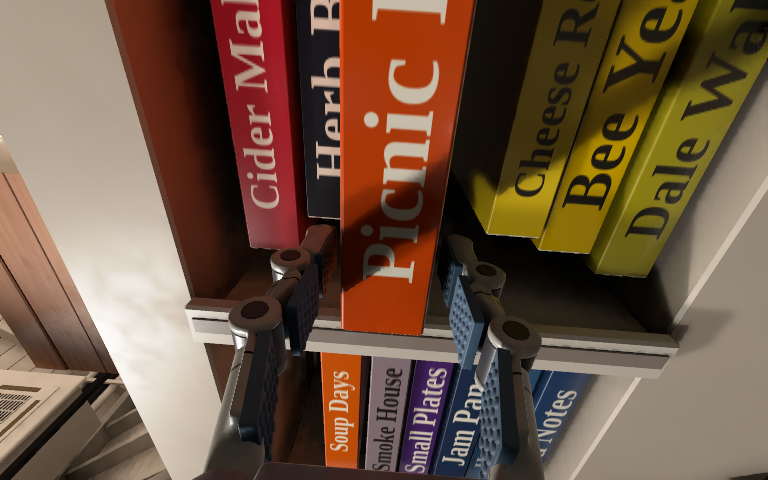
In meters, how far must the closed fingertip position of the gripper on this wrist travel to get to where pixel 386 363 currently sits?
0.153

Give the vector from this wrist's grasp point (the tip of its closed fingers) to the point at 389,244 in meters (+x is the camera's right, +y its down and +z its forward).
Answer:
(0.001, -0.011, -0.025)

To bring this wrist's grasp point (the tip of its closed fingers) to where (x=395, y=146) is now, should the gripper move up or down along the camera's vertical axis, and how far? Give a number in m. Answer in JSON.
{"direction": "up", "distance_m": 0.042}

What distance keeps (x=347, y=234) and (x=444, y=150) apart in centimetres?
4.4

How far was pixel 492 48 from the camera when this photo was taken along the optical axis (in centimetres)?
21.9

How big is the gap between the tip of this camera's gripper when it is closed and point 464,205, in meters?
0.293

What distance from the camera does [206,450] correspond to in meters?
0.293

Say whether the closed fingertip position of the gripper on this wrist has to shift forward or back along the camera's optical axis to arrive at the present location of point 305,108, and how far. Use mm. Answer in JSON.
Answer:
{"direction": "forward", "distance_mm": 38}

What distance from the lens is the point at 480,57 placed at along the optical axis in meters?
0.251

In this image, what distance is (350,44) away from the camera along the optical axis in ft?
0.282

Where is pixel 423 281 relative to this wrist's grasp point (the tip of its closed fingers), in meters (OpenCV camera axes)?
(0.014, 0.003, -0.018)

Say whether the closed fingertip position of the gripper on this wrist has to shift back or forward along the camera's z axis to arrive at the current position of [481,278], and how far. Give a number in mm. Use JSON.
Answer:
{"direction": "back", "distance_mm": 23}

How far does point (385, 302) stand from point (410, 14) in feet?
0.316

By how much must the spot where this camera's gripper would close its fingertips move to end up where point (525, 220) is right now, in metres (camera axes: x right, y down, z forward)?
(0.088, -0.025, 0.057)

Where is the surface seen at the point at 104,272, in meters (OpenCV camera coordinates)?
(-0.179, 0.021, 0.200)

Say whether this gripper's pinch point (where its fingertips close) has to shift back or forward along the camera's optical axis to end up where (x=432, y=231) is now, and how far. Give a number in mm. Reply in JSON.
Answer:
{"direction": "back", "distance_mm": 28}

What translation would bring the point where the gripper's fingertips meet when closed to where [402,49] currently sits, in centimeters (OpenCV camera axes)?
(0.4, -6.5, -5.4)

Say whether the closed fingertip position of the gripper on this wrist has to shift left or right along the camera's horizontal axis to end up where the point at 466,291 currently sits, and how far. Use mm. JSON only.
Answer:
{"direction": "right", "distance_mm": 28}

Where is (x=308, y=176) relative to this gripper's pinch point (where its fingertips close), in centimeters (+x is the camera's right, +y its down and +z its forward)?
(-4.9, -5.3, 5.6)

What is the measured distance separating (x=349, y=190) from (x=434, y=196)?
2.9 cm
